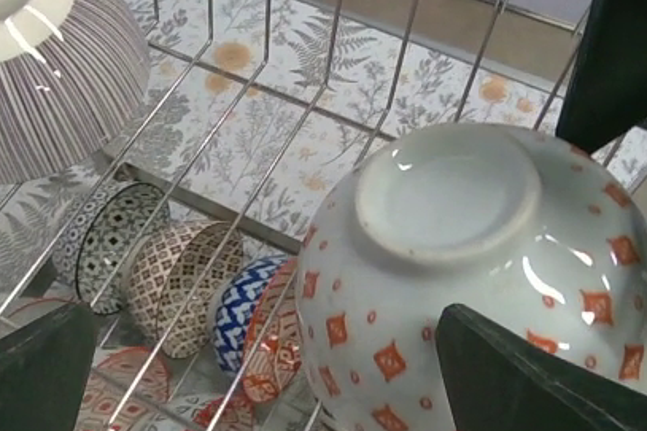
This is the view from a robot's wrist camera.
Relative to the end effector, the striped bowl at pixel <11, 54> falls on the left.
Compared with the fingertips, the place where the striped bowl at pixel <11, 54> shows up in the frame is higher.
